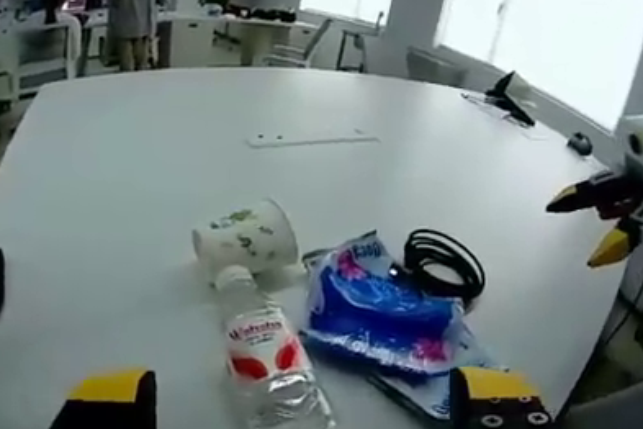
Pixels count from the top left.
Q1. Could a parallel gripper set to 110 mm close around the paper cup @ (254, 238)?
A1. Yes

Q2. Please give distance of the blue printed plastic packet @ (370, 316) from the paper cup @ (254, 238). Answer in mm.
A2. About 121 mm

Q3. Depth reading at the blue printed plastic packet @ (370, 316)? Answer in mm.
A3. About 279 mm

